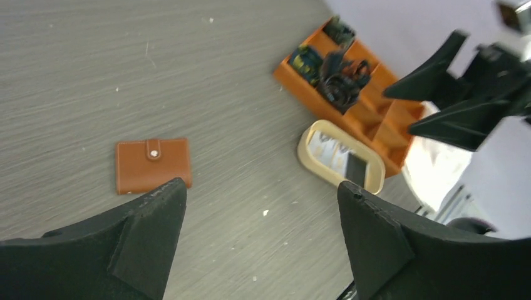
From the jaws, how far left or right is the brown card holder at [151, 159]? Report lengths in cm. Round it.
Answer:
Left: 17 centimetres
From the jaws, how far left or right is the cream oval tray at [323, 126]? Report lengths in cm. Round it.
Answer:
Right: 12 centimetres
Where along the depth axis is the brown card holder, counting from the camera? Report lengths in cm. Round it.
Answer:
About 40 centimetres
